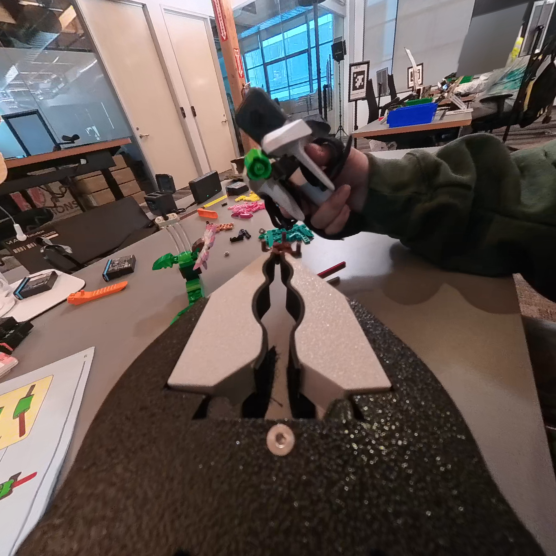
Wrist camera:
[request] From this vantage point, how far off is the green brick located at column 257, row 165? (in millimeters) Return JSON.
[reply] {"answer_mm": 146}
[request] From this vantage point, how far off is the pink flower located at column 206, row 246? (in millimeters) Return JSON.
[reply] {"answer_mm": 280}
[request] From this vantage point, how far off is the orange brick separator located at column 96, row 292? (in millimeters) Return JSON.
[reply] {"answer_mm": 325}
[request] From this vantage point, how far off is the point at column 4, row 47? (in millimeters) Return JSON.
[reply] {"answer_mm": 2426}
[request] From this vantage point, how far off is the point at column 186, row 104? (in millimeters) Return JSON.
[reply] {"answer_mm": 4031}
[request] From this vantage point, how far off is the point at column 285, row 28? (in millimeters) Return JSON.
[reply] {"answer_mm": 4779}
